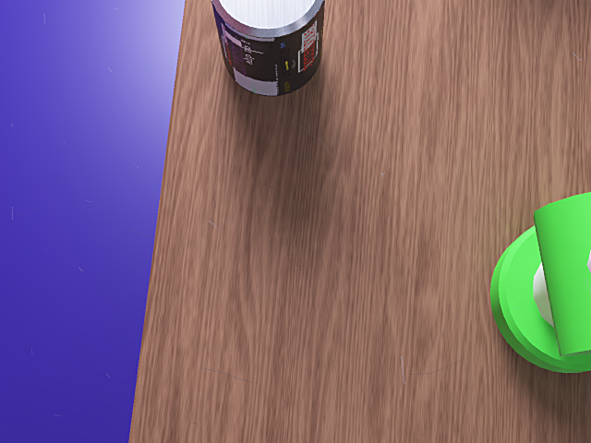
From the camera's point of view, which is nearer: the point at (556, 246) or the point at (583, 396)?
The point at (556, 246)

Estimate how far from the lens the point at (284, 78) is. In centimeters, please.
62.5 centimeters

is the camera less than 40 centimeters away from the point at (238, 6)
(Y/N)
N

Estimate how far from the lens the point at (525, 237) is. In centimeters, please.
60.0 centimeters

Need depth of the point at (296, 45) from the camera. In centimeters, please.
57.9 centimeters

